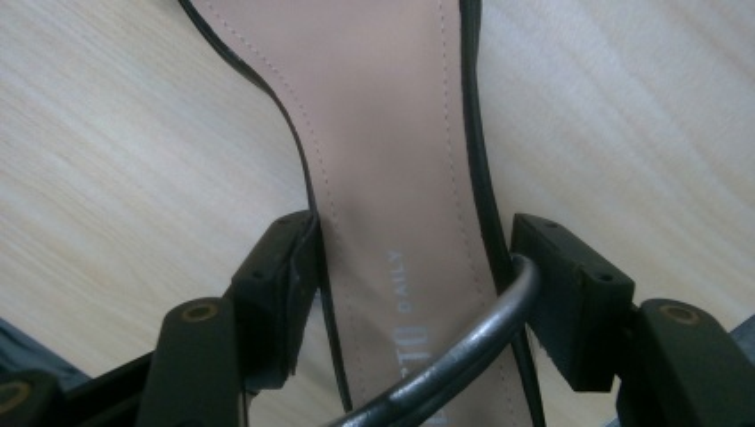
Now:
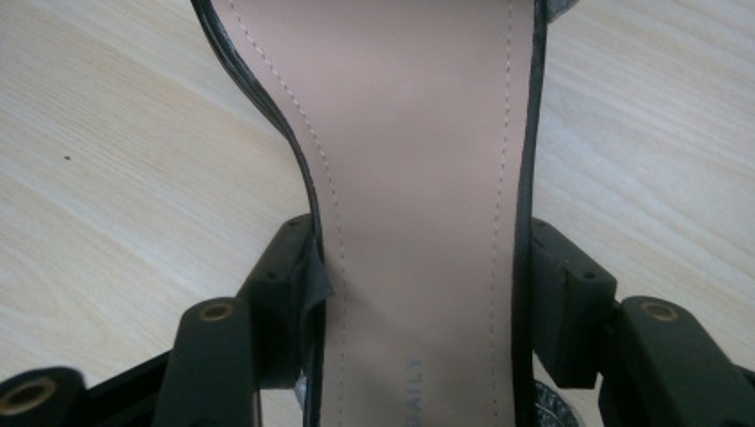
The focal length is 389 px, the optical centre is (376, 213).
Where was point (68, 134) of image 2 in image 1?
out of view
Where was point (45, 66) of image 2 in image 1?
out of view
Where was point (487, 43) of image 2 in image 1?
out of view
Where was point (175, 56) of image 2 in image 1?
out of view
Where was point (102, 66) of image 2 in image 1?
out of view
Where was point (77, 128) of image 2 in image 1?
out of view
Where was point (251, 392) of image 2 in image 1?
on the gripper
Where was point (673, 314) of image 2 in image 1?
on the gripper
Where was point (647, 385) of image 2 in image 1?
on the gripper
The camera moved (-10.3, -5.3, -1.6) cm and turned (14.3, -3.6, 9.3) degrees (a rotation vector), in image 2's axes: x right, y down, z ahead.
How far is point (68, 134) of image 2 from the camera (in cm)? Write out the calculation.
Match in image 1: out of view, so can't triangulate
Depth by eye ≈ 18.5 cm
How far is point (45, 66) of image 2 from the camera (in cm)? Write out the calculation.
Match in image 1: out of view, so can't triangulate
Depth by eye ≈ 18.5 cm
